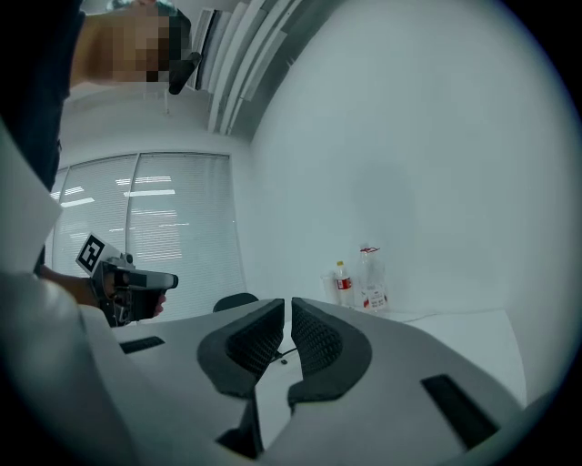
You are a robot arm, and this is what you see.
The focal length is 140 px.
Which of the spot at pixel x=268, y=187 or the spot at pixel x=229, y=150 is the shorter distance from the camera?

the spot at pixel x=268, y=187

Which of the spot at pixel x=195, y=222 or the spot at pixel x=211, y=136 is the shorter distance from the camera?

the spot at pixel x=195, y=222

Depth estimate for the spot at pixel x=183, y=197, please.

around 1.2 m

Tell me how far into the scene the spot at pixel x=215, y=238 sits, measured from the camera.

around 1.3 m

Give me the depth of the spot at pixel x=186, y=280.

around 1.0 m

